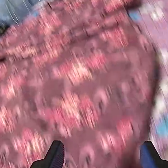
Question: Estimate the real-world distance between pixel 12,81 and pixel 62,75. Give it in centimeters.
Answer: The distance is about 12.3 cm.

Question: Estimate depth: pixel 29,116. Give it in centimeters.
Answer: The camera is 25.3 cm from pixel 29,116.

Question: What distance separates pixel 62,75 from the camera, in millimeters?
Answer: The camera is 265 mm from pixel 62,75.

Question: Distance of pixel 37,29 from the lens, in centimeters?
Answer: I'd say 44.0 cm.

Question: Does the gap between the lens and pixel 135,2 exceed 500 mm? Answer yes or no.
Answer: No.

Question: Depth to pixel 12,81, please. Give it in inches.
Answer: I'd say 12.9 in.

